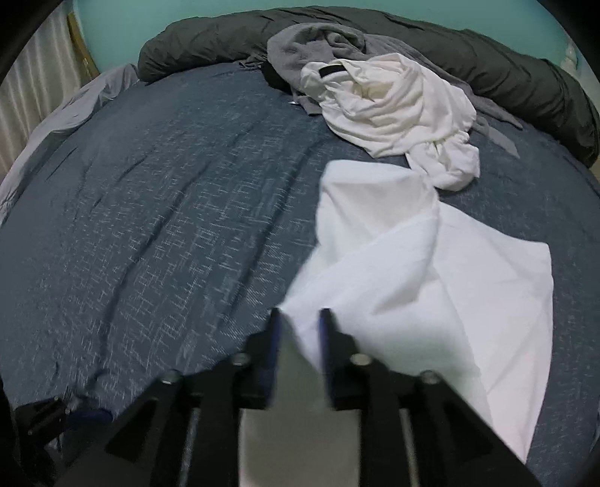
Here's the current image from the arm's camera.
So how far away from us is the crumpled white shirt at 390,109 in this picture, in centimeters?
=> 21.7
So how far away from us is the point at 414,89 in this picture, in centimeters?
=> 20.7
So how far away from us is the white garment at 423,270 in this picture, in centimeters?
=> 12.7
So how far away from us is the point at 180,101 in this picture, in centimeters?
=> 37.4
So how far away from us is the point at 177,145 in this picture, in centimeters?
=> 27.2
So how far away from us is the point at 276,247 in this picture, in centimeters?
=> 17.9
